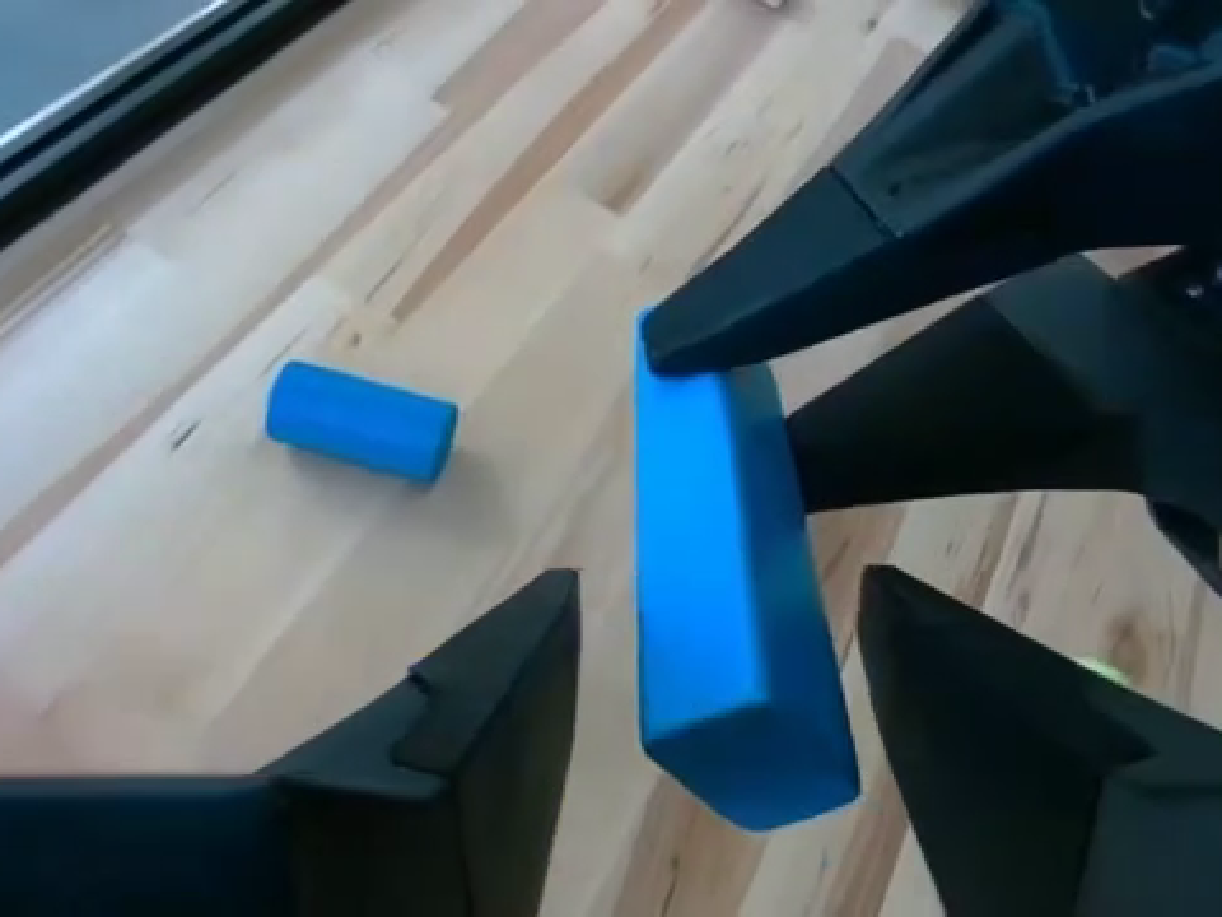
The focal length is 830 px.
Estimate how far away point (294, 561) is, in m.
0.292
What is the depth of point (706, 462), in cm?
10.0
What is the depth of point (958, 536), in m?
0.356
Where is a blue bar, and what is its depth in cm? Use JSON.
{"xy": [721, 592], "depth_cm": 8.6}
